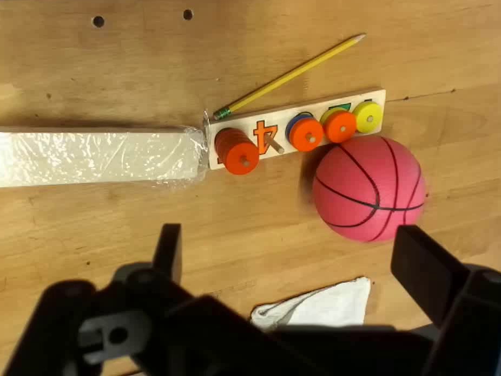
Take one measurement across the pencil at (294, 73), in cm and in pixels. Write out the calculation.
True size ≈ 18.2 cm
Edges: (213, 117), (365, 35)
Size in the image = sqrt((365 - 213)^2 + (117 - 35)^2) = 173 px
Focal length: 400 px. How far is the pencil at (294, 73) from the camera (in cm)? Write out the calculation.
Depth = focal length * true size / size in the image = 400 * 18.2 / 173 = 42.1 cm
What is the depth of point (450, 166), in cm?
55.6
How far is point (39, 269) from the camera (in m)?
0.45
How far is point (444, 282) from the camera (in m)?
0.13
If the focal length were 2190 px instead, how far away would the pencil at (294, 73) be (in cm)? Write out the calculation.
Depth = focal length * true size / size in the image = 2190 * 18.2 / 173 = 230.4 cm
